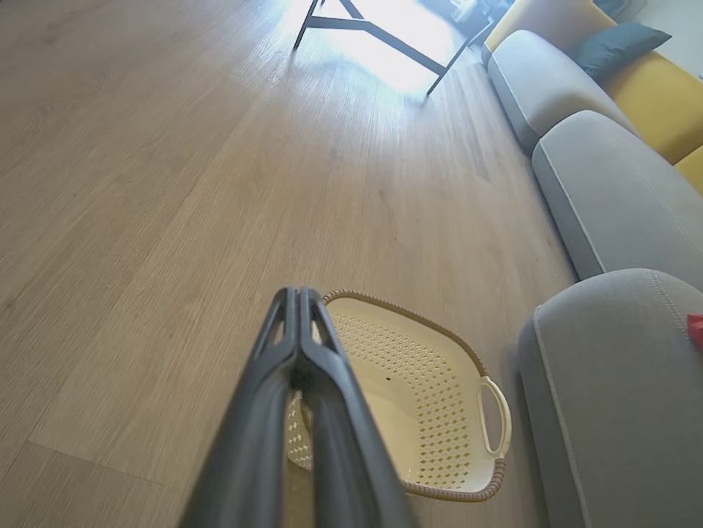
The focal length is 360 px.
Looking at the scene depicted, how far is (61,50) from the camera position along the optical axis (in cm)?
68.7

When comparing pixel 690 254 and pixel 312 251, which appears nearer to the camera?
pixel 312 251

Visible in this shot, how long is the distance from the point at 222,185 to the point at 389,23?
193.8cm

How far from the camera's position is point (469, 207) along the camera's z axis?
1.211 m

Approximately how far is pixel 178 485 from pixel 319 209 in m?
0.590

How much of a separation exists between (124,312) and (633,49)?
2.824 metres

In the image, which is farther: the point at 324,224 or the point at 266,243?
the point at 324,224

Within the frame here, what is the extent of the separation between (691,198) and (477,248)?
77.2 centimetres

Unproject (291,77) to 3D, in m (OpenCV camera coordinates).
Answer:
(-0.198, -0.607, 1.121)

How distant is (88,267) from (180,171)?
276 mm

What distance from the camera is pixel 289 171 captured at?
33.58 inches

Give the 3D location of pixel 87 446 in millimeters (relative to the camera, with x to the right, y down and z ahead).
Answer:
(-307, 214, 381)

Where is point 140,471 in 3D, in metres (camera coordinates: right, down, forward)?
(-0.249, 0.247, 0.397)

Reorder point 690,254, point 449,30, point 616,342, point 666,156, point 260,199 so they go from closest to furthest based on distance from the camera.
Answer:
point 616,342
point 260,199
point 690,254
point 666,156
point 449,30

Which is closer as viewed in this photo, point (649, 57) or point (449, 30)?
point (649, 57)

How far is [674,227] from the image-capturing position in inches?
41.32

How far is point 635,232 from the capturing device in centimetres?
112.5

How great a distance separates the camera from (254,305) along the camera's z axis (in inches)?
23.63

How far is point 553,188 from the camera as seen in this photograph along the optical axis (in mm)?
1499

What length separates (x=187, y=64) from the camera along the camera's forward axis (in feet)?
2.903

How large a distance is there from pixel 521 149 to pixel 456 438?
65.49 inches

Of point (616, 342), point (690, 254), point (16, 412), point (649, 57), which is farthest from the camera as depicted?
point (649, 57)

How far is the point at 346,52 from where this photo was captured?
147.3 cm
